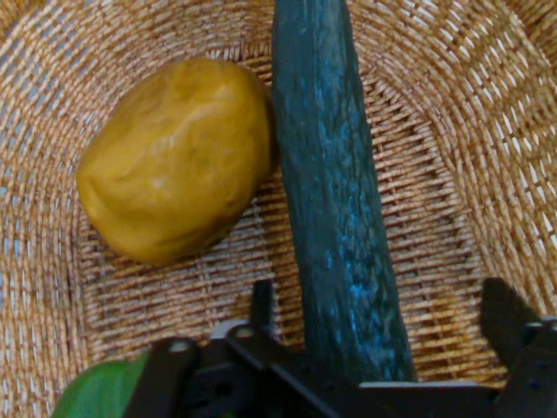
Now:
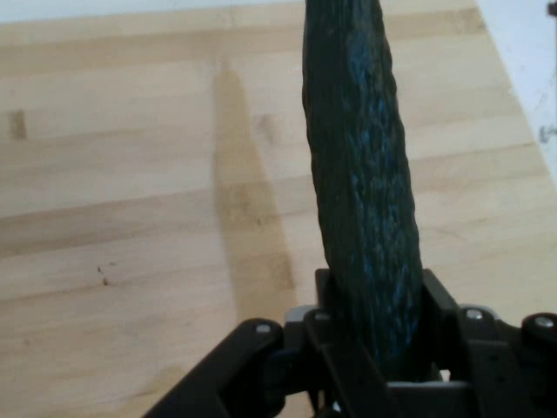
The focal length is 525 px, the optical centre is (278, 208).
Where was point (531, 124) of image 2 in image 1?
out of view
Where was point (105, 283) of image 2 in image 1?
out of view
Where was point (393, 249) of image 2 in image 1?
moved
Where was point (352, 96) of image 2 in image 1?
moved
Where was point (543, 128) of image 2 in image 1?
out of view
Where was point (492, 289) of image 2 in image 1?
out of view
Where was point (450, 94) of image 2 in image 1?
out of view
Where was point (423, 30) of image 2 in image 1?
out of view
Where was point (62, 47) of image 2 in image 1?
out of view
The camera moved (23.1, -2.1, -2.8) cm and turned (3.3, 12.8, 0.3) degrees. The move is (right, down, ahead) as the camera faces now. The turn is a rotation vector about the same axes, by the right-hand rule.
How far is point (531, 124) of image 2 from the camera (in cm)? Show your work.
In image 1: out of view, so can't triangulate
Depth ≈ 37.5 cm
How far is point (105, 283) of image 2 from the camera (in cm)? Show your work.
In image 1: out of view, so can't triangulate
Depth ≈ 29.6 cm
